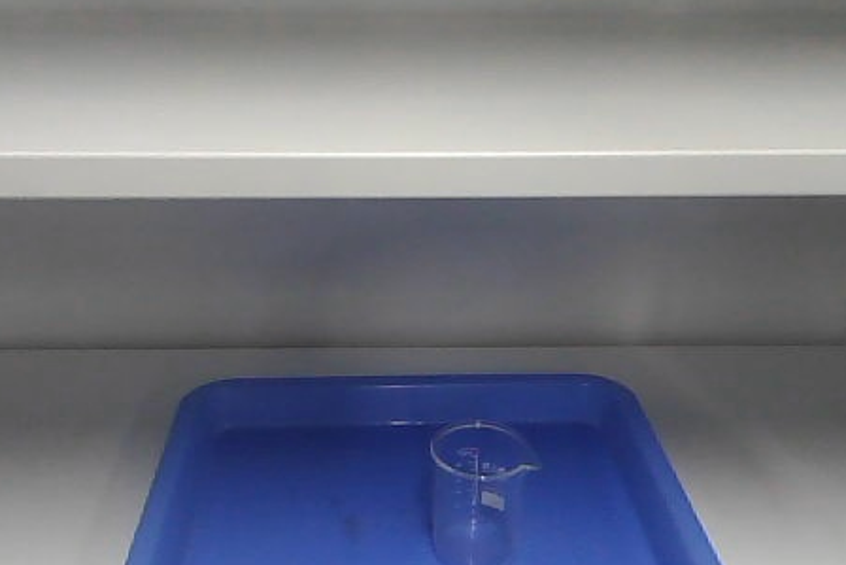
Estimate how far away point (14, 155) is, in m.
0.374
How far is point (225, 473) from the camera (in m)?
0.641
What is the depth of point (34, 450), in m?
0.675
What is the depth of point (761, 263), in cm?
79.8
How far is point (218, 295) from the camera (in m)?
0.799
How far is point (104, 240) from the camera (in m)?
0.772
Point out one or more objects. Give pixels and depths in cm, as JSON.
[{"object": "clear glass beaker", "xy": [473, 518], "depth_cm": 58.9}, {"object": "blue plastic tray", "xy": [276, 520], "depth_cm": 59.6}]
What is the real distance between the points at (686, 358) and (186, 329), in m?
0.432
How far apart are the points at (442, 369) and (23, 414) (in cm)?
33.3
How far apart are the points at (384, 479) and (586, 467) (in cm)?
14.2
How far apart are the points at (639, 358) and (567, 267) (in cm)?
9.8
